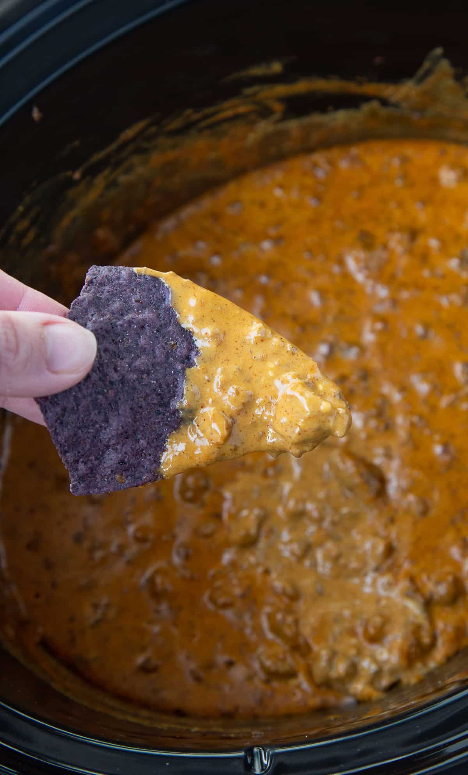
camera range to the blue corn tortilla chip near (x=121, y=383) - 9.5in
